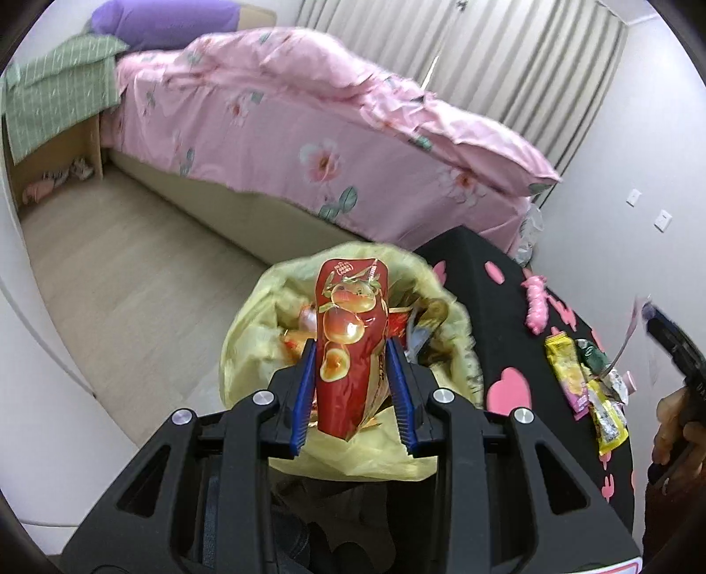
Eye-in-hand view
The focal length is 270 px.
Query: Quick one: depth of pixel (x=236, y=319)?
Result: 20.5 centimetres.
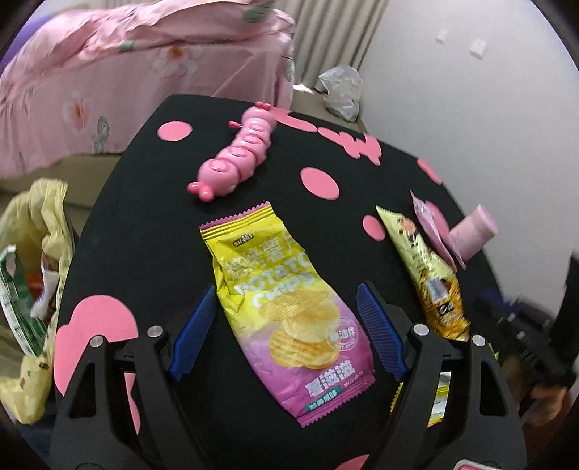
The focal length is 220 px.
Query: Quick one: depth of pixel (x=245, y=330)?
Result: 10.7 centimetres.
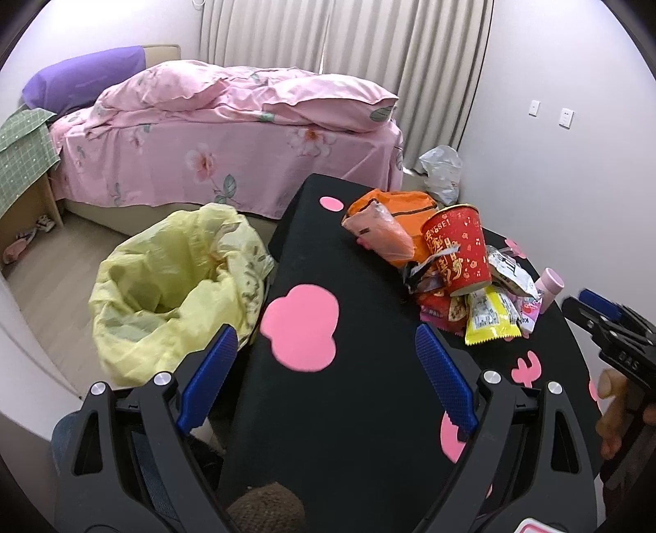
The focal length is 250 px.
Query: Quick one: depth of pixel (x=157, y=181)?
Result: 67.2 centimetres.
